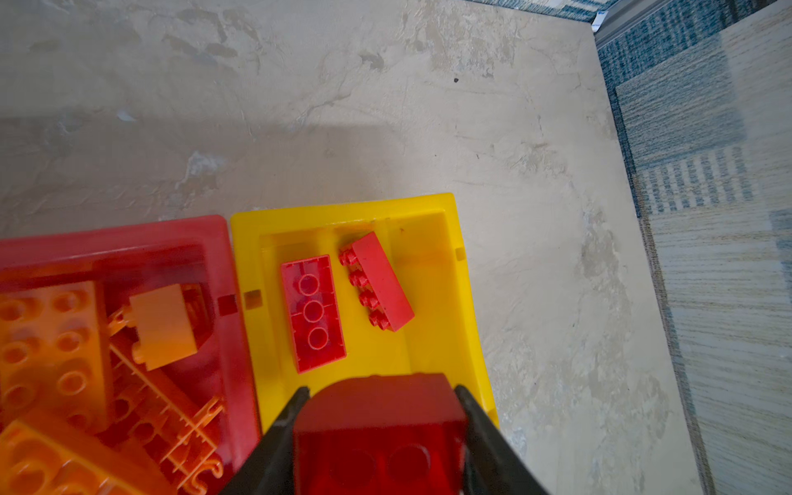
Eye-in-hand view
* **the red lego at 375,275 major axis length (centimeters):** 6.3
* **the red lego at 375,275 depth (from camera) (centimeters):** 18.5
